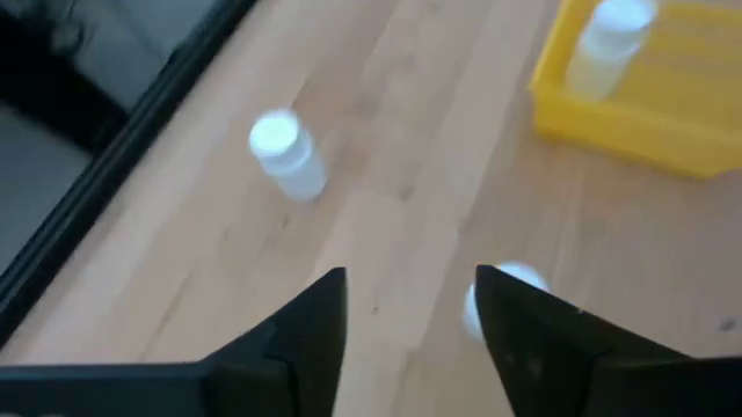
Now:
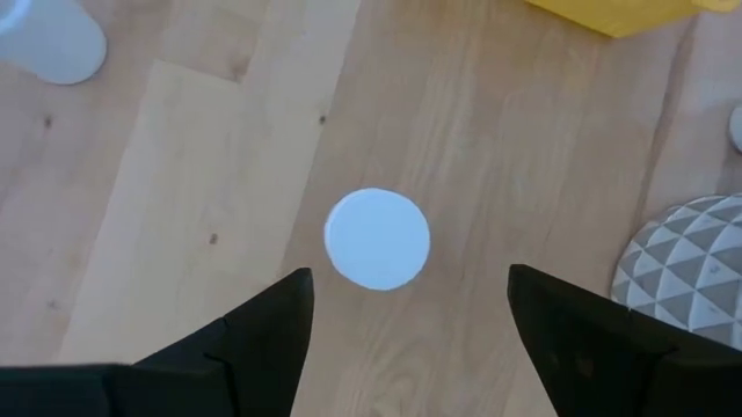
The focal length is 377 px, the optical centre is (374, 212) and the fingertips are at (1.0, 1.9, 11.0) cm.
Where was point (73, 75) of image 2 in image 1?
[306, 196]
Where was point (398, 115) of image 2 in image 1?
[518, 227]
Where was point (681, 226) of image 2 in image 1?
out of view
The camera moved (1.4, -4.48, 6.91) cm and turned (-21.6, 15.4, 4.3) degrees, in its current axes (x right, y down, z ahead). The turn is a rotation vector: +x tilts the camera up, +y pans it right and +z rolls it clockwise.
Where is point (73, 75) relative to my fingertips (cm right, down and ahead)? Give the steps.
In image 1: (306, 196)
Lens distortion: small
Without the rotation = (306, 196) rotated by (21.6, -15.4, -4.3) degrees = (172, 45)
Disparity in x = 172 - 73 = 99 px
Pixels from centre = 172 - 374 = -202 px
Depth = (focal length × move right - pixels from centre × move ahead) / disparity = (377 × 1.4 - (-202) × 6.91) / 99 = (527.8 - (-1395.82)) / 99 = 1923.62 / 99 = 19.4 cm
Right of the camera ≈ -15.7 cm
Down from the camera ≈ -7.2 cm
From the fingertips = (right, down, depth) - fingertips = (-15.7, -7.2, 19.4) - (1.0, 1.9, 11.0) = (-16.7, -9.1, 8.4) cm
Would closing now pinch that exact spot? no
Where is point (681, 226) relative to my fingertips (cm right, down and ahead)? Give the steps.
In image 1: out of view, so can't triangulate
Depth by eye ≈ 18.3 cm
Right of the camera ≈ 15.1 cm
Down from the camera ≈ 0.7 cm
From the fingertips = (right, down, depth) - fingertips = (15.1, 0.7, 18.3) - (1.0, 1.9, 11.0) = (14.1, -1.2, 7.3) cm
Would closing now pinch that exact spot? no
